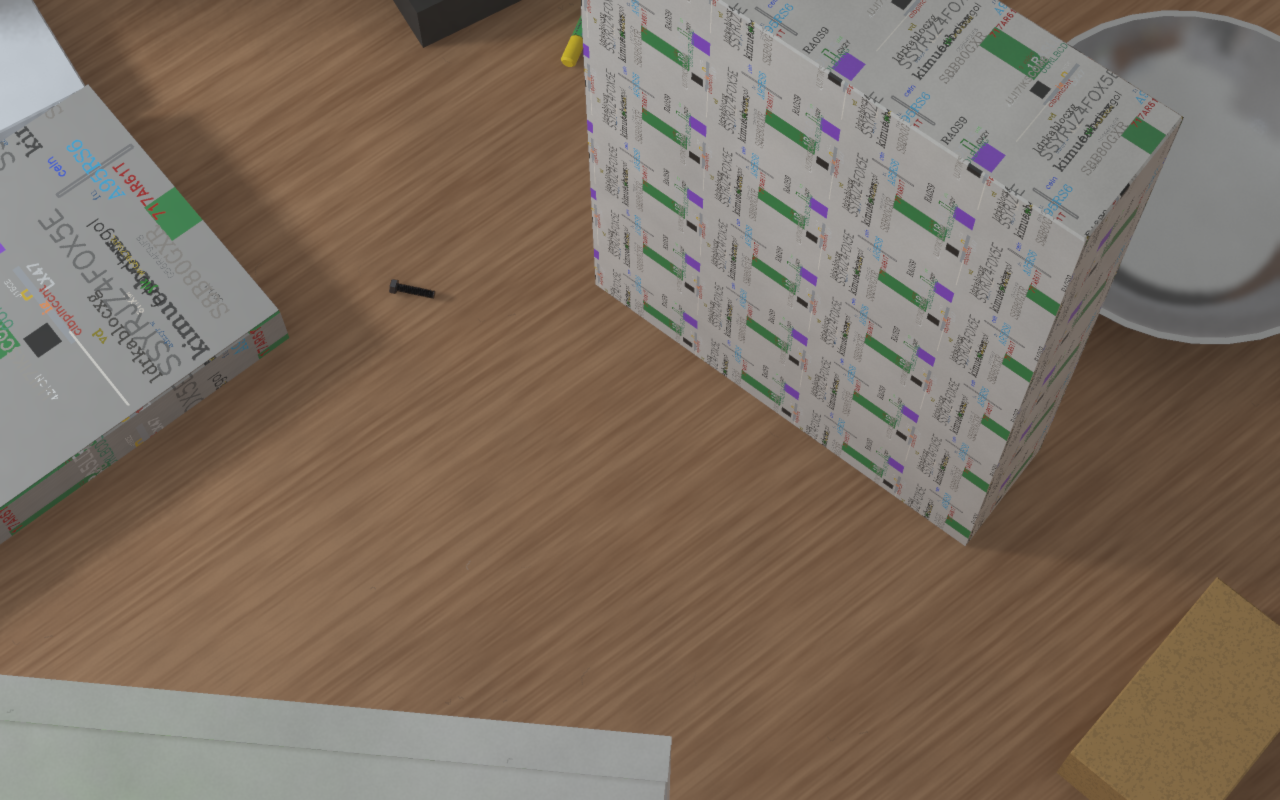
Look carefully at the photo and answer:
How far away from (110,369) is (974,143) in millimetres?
420

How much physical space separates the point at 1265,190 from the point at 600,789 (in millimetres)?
557

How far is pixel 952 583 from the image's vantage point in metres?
0.922

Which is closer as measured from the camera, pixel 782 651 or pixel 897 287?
pixel 897 287

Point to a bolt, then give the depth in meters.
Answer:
(410,289), 0.974 meters

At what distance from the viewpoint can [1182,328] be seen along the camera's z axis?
946 mm

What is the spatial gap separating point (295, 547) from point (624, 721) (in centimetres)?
16.0

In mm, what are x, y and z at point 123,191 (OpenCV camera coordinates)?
(-230, -93, 969)

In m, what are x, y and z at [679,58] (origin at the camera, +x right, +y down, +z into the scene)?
(0.014, -0.119, 0.756)

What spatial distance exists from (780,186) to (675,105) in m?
0.048

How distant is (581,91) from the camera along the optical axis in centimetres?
102.0

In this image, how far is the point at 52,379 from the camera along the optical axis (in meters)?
0.932

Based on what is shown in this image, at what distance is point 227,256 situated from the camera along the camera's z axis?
0.955m

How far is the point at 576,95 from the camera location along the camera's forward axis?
1019mm

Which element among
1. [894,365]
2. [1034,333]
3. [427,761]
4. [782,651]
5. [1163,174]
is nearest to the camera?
[427,761]

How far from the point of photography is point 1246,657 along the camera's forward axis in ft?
2.868

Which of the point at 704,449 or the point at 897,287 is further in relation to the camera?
the point at 704,449

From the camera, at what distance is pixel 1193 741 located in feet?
2.823
